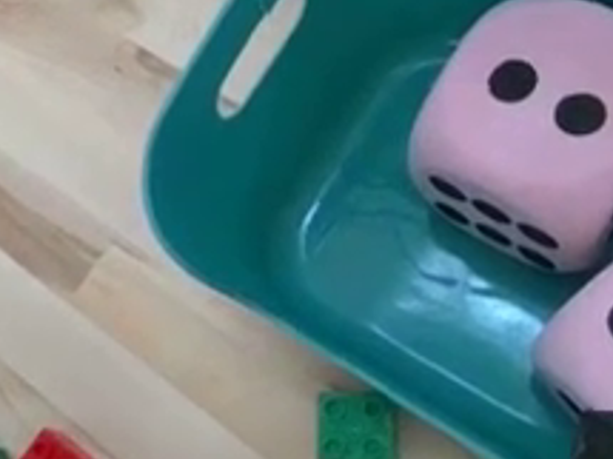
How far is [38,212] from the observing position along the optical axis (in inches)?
18.84

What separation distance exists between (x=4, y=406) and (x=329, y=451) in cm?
17.0

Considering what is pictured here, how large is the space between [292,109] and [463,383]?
0.455 feet

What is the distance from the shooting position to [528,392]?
0.400 m

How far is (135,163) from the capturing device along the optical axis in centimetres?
47.6

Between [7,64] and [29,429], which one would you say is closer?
[29,429]

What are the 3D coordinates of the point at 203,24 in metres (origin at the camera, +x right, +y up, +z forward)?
(-0.056, 0.108, 0.493)

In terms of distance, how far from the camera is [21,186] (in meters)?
0.486

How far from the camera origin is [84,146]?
48.5 cm

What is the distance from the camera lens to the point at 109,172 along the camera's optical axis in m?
0.478

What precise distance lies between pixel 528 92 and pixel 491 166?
30mm

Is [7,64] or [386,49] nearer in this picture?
[386,49]

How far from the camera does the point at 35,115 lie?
498 millimetres

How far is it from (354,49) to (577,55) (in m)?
0.105

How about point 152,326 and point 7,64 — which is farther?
point 7,64

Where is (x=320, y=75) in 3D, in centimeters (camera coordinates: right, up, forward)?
(0.4, 6.7, 41.7)

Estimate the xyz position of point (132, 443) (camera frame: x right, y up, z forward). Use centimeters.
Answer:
(-8.3, -10.2, 42.9)

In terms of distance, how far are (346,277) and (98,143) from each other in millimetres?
154

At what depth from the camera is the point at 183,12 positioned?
498mm

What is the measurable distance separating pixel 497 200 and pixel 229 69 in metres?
0.115

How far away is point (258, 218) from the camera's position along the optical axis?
1.366 feet
